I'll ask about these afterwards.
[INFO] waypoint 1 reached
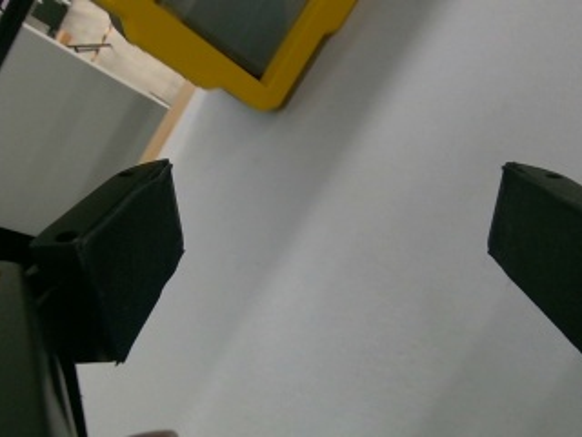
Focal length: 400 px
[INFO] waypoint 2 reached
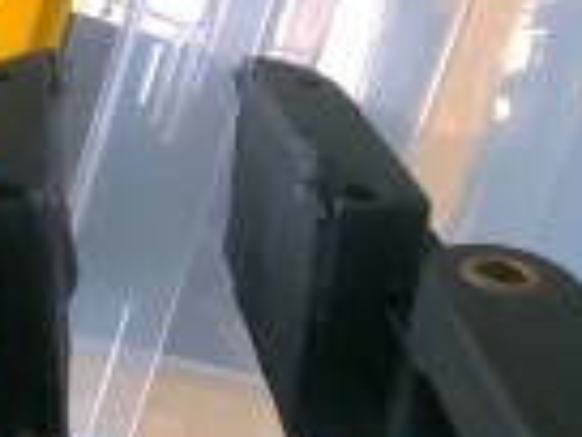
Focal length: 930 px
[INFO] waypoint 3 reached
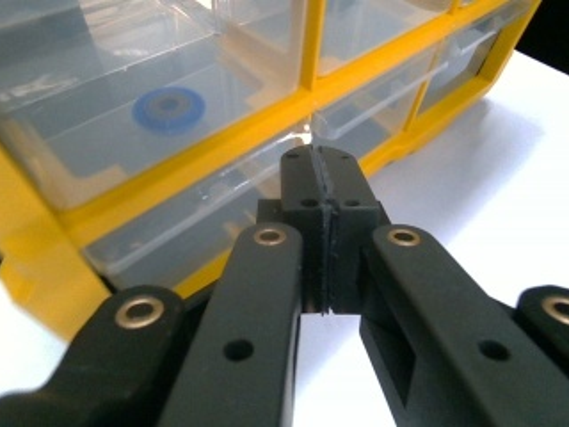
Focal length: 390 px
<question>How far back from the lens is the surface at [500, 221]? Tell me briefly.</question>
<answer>Estimated at 29 centimeters.</answer>
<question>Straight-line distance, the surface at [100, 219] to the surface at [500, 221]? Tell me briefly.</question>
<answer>28 centimeters or so.</answer>
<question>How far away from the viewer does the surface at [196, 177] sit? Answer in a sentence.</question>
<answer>I'd estimate 16 centimeters.</answer>
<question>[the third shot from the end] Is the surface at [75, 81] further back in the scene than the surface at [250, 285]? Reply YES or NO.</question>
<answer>YES</answer>
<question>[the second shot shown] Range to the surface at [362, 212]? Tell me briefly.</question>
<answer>Maybe 8 centimeters.</answer>
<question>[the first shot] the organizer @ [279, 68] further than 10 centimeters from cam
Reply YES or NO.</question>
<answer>YES</answer>
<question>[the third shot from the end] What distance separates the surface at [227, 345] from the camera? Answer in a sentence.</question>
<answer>It's roughly 25 centimeters from the lens.</answer>
